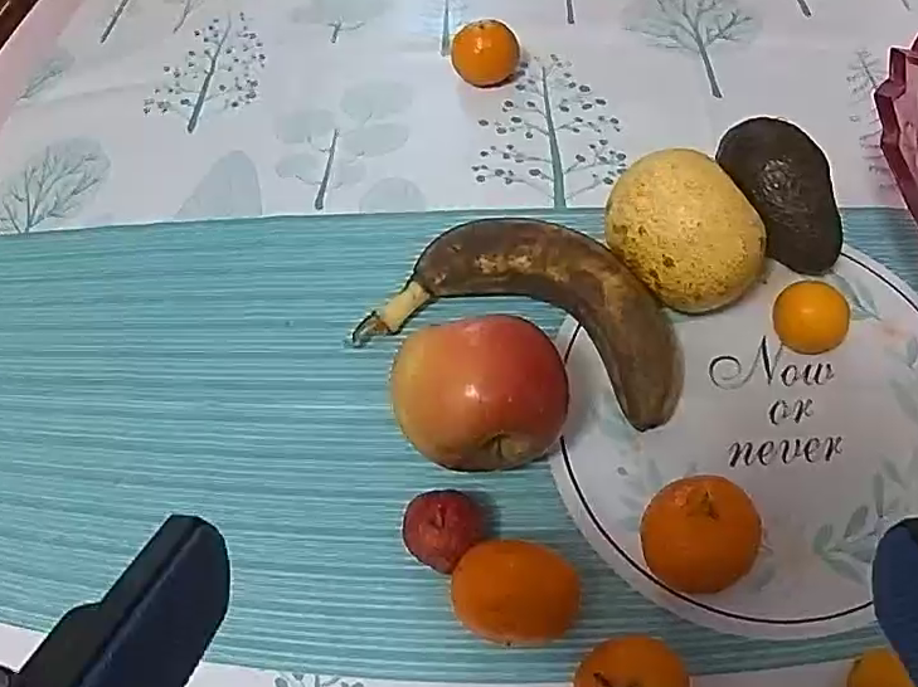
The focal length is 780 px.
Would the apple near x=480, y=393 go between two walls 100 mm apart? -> yes
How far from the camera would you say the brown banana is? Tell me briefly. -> The estimated depth of the brown banana from the camera is 341 mm.
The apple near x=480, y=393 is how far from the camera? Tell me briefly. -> The estimated depth of the apple near x=480, y=393 from the camera is 276 mm.
